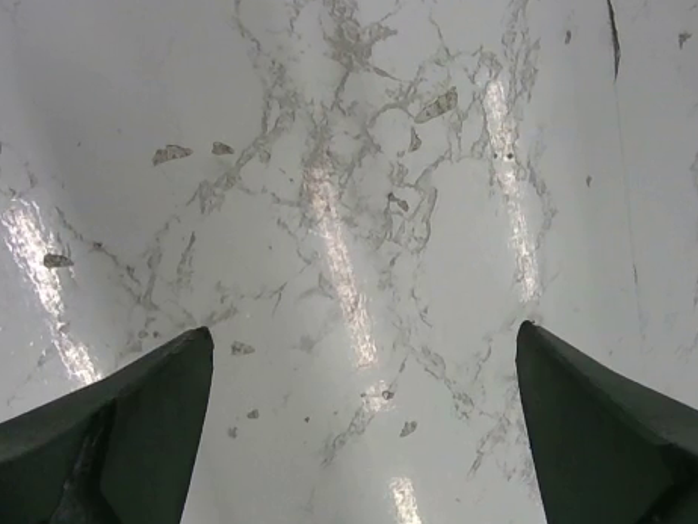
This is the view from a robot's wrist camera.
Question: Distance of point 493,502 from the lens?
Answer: about 34.7cm

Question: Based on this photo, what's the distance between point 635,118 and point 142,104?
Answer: about 26.4cm

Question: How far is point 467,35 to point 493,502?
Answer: about 26.2cm

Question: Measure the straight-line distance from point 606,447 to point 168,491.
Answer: about 8.1cm

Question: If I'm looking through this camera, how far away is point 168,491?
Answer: about 11.6cm

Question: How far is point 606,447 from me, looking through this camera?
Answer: about 9.0cm

